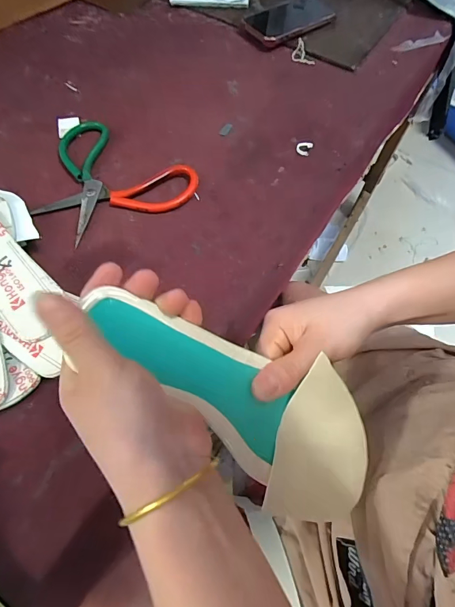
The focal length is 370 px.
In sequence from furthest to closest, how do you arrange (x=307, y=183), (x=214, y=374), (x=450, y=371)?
(x=307, y=183)
(x=450, y=371)
(x=214, y=374)

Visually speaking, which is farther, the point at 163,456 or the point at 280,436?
the point at 280,436

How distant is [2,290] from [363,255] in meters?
1.12

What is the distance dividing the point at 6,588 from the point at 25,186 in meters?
0.41

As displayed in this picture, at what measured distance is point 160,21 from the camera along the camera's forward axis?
60.9 centimetres

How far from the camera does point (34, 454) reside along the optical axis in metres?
0.31

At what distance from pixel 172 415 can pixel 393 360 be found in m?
0.33

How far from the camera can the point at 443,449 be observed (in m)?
0.27

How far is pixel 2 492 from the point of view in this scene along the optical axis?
0.29 metres

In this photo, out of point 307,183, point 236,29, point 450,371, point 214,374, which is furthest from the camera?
point 236,29

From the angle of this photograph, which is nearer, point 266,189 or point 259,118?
point 266,189

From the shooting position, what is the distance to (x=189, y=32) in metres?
0.59

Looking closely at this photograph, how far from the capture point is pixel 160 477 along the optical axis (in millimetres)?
178

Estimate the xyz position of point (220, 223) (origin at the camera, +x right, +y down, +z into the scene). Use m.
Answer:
(-0.008, -0.092, 0.426)

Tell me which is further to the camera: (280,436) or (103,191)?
(103,191)

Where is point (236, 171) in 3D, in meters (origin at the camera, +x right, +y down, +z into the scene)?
(0.011, -0.163, 0.460)

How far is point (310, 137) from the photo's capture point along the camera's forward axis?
19.14 inches

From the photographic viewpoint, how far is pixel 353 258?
47.96 inches

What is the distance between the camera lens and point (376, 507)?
272 millimetres

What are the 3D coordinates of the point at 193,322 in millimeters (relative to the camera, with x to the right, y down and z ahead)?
(-23, 12, 245)

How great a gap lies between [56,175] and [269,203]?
263 millimetres

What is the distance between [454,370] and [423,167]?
1.23m

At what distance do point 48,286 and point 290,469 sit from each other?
0.863 ft
